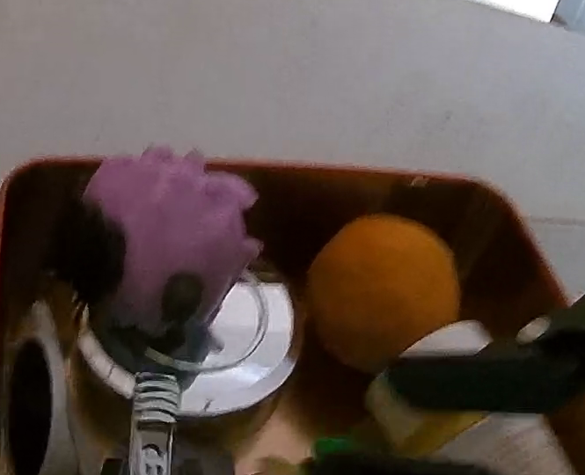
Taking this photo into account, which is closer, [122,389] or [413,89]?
[122,389]

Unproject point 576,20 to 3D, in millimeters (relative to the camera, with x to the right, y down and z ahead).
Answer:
(1385, -1039, 2817)

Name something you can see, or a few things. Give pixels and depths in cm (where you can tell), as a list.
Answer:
- stiff clip (156,426)
- purple fuzzy toy (170,237): 16.7 cm

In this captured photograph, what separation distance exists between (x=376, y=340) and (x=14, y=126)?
0.673 feet

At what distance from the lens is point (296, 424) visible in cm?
22.0

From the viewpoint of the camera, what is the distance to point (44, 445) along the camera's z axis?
0.483 feet

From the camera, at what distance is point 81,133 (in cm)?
30.5

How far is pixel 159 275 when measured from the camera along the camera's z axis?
0.166 meters

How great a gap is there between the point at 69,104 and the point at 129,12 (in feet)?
0.380

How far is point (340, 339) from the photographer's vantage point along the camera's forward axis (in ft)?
0.694

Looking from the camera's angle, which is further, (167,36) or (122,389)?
(167,36)

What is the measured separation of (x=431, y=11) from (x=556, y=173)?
20.6 cm

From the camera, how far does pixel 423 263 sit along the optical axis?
0.685ft

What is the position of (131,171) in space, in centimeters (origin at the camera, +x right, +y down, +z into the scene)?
(-4.3, -1.8, 17.5)

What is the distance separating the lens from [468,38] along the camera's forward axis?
519mm

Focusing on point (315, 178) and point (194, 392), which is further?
point (315, 178)

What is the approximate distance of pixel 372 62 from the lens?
0.434 m

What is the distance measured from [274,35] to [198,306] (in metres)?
0.298
